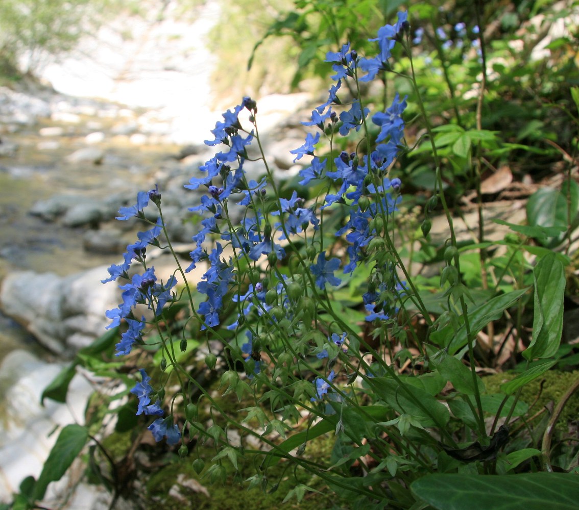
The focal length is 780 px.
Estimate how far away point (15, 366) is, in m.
2.292
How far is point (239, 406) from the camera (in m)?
1.404
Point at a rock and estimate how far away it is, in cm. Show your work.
Position in the image: (55, 206)
Edge pixels: (30, 213), (85, 197)
Size in the image = √((85 − 30)² + (213 − 197)²) = 57 px
Physical size ≈ 30.3 cm
Depth = focal length × physical size / size in the image = 780 × 30.3 / 57 = 414.6 cm
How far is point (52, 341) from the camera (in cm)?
269.3
